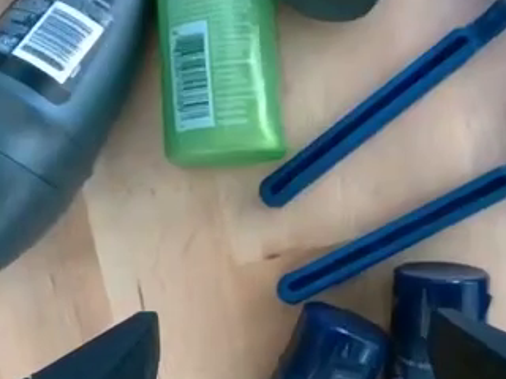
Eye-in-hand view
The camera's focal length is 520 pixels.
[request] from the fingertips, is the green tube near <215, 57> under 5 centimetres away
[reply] No
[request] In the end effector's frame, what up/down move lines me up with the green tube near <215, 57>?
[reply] 5.6 centimetres up
